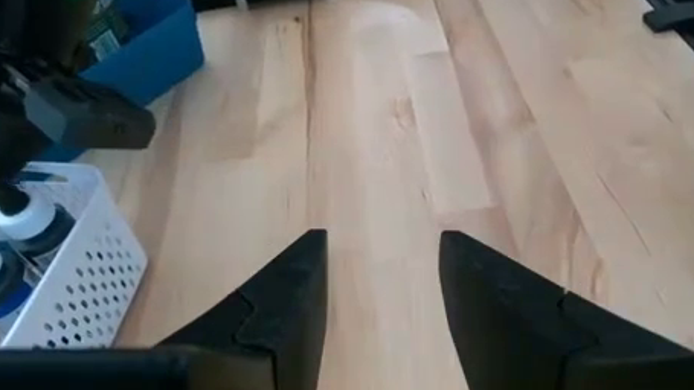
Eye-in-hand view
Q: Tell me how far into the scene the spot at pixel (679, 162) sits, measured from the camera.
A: 339 millimeters.
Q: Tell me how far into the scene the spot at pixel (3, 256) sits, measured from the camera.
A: 267 millimeters.
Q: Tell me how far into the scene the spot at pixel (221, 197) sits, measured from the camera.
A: 387 millimeters.
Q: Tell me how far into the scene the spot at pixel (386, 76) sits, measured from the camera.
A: 451 millimeters.
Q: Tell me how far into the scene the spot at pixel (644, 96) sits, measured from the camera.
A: 385 millimeters.
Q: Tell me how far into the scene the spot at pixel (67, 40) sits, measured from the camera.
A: 241 millimeters.
